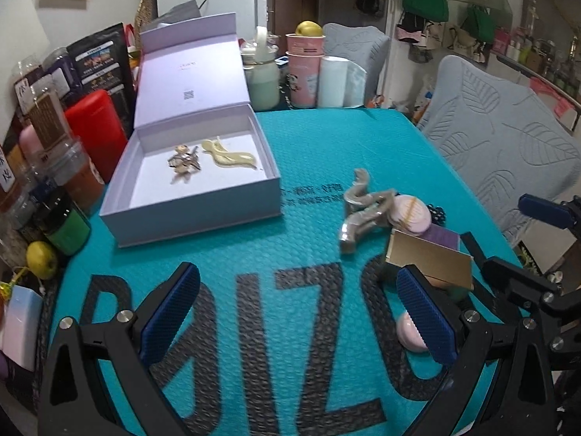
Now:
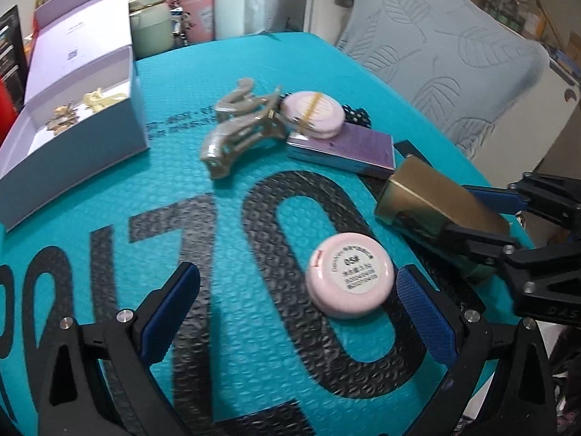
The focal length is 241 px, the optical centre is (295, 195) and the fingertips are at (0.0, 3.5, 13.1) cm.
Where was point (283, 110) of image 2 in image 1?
[392, 210]
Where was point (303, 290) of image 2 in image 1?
[394, 332]
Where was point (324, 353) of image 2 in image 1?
[400, 371]
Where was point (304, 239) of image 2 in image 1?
[398, 302]
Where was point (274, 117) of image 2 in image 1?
[386, 215]
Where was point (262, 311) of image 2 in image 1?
[369, 343]
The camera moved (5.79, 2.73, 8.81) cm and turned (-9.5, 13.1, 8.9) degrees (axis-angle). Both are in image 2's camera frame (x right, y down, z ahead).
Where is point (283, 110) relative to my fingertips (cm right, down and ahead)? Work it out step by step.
In image 1: (392, 210)
Lens distortion: too large to triangulate
Estimated depth ~ 19.3 cm
Right of the camera ~ -1.1 cm
Down from the camera ~ -7.1 cm
Offset = (right, down, depth) - fingertips = (-1.1, -7.1, 19.3) - (0.0, 3.5, 13.1) = (-1.1, -10.6, 6.2) cm
Between the fingers? no
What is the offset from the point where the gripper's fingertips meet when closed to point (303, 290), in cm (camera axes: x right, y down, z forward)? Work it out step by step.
In image 1: (394, 332)
Lens distortion: too large to triangulate
Estimated depth ~ 13.4 cm
Right of the camera ~ 0.5 cm
Down from the camera ~ 5.6 cm
Offset = (right, down, depth) - fingertips = (0.5, 5.6, 13.4) - (0.0, 3.5, 13.1) = (0.5, 2.1, 0.3) cm
Between the fingers? no
